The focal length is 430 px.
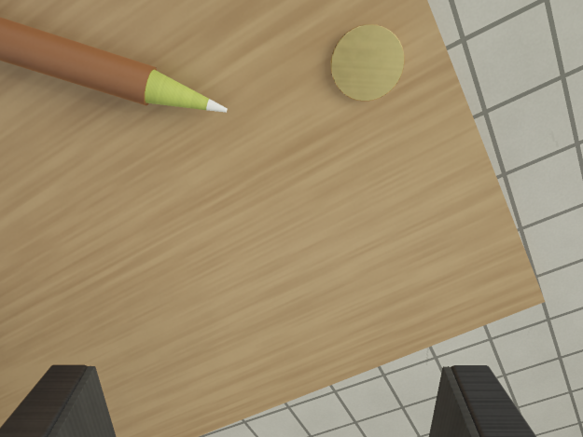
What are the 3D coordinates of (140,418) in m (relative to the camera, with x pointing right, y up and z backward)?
(-0.071, -0.094, -0.203)

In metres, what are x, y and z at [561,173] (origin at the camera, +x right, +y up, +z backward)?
(0.091, 0.015, -0.145)

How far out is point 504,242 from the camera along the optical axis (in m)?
0.15

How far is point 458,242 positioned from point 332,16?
0.09 metres

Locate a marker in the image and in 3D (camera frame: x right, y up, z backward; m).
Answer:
(90, 67), at (-0.055, 0.041, -0.117)

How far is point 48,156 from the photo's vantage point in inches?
5.56

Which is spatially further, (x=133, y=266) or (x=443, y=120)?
(x=133, y=266)

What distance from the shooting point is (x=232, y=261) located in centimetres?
16.0

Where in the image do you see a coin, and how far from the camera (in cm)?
[367, 62], 12.5 cm

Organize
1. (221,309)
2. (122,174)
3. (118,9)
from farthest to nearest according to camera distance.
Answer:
(221,309) > (122,174) > (118,9)

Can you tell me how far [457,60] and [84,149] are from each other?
0.394 ft

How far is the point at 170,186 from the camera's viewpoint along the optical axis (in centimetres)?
14.6

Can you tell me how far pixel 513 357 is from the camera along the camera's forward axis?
7.30 inches

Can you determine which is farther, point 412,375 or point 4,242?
point 412,375

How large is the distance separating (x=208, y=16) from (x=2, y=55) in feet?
0.19

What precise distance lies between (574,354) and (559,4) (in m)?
0.14

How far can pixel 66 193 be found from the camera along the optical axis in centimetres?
14.8

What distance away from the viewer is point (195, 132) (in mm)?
137

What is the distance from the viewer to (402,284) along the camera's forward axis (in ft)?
0.54
